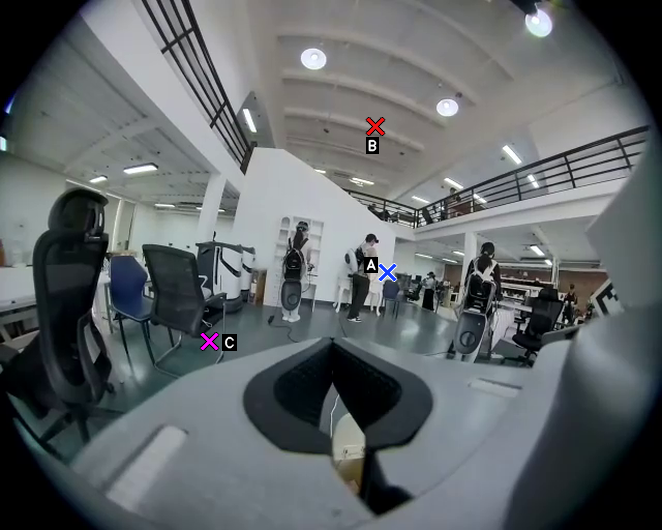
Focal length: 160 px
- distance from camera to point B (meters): 4.66
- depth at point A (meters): 4.04
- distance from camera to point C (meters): 1.36
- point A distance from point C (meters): 3.96
